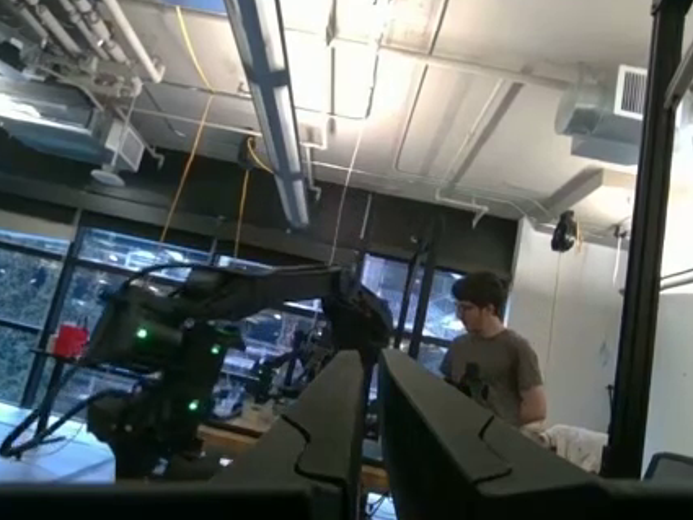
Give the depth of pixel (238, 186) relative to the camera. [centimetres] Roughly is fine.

Approximately 485 centimetres

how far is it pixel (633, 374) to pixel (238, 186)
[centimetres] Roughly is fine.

Approximately 445 centimetres

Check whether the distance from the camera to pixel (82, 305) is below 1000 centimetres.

Yes

